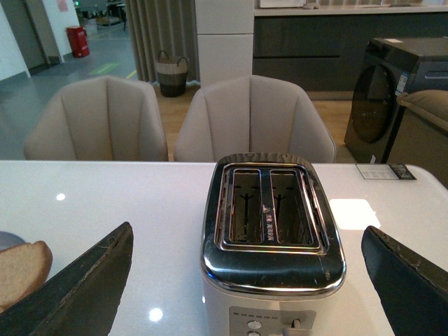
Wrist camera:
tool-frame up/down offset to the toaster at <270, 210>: 5 inches down
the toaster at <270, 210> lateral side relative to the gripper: right
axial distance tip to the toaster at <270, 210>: 8 inches
